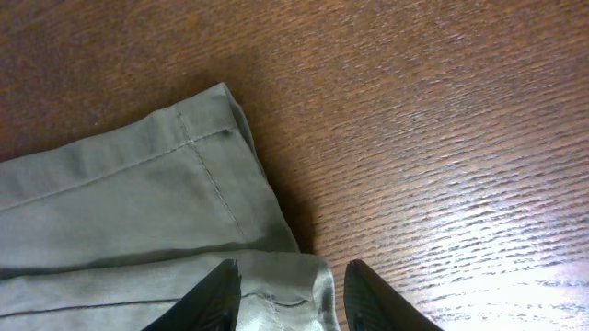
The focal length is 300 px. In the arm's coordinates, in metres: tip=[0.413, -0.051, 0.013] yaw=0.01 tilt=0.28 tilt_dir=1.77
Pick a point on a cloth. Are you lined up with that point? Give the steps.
Cloth: at (142, 203)
Spot straight below the gripper: (292, 266)
Gap right in the image ≈ -0.057 m
Gap up in the image ≈ 0.018 m
Image right, in the arm's axes = (cos(yaw), sin(yaw)) = (cos(0.01), sin(0.01)) = (1.000, 0.010)
Image up, in the arm's axes = (-sin(yaw), cos(yaw)) = (-0.010, 1.000)
Move = gap right × image right + gap up × image up = -0.057 × (1.000, 0.010) + 0.018 × (-0.010, 1.000) = (-0.057, 0.017) m
New position = tip + move = (0.413, -0.051) + (-0.057, 0.017) = (0.356, -0.034) m
Distance to move = √((-0.057)² + 0.017²) = 0.059 m
Lined up (within 0.02 m)? 0.059 ≥ 0.02, so no
